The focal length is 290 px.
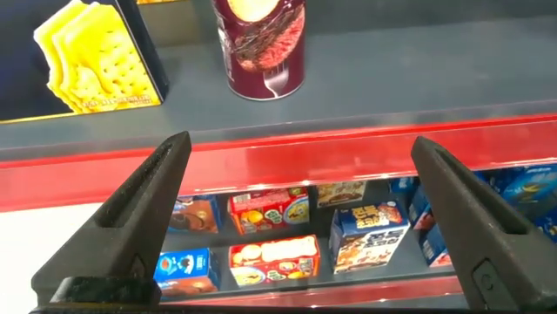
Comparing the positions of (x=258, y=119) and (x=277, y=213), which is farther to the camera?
(x=277, y=213)

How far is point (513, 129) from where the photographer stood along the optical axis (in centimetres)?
21.3

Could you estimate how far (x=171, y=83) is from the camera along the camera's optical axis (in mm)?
248

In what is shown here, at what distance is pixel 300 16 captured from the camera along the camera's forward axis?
7.50 inches

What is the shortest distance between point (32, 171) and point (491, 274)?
10.69 inches

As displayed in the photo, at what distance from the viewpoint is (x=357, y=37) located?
27.4 cm

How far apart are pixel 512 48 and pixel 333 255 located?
36.9 cm

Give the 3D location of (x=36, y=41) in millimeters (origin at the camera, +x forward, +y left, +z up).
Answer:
(183, 157, 77)

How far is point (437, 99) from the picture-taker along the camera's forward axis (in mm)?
220

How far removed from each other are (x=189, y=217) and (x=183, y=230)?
45 millimetres

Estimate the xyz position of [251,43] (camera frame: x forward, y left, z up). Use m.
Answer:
(0.192, 0.018, 0.079)

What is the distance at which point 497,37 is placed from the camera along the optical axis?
268 millimetres

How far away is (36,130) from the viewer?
0.715ft

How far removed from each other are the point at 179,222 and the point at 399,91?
481 millimetres

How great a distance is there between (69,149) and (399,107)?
0.818 ft

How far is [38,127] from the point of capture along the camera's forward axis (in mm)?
219

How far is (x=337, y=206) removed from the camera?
1.948 feet

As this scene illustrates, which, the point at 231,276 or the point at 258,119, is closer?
the point at 258,119

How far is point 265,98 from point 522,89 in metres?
0.204

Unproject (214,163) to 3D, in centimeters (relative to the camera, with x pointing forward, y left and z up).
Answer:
(20.8, 4.6, -0.2)

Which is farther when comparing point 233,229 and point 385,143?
point 233,229

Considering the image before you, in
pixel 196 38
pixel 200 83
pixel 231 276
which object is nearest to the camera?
pixel 200 83

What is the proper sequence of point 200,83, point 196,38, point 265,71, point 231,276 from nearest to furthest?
1. point 265,71
2. point 200,83
3. point 196,38
4. point 231,276
